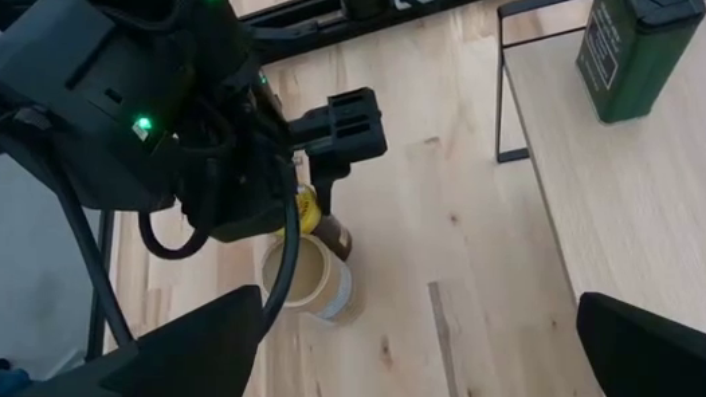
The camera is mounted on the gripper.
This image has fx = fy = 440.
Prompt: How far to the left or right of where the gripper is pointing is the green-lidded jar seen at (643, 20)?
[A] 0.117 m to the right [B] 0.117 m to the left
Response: [A]

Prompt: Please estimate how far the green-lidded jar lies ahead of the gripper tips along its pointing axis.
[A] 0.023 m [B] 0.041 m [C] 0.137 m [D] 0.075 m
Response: [C]

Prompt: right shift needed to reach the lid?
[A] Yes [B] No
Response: [A]

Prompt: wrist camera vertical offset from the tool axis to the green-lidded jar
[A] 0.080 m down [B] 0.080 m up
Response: [B]

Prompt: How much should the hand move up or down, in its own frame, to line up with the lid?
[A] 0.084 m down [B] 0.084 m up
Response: [B]

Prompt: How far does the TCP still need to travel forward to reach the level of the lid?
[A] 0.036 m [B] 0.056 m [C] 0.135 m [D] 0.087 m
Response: [C]

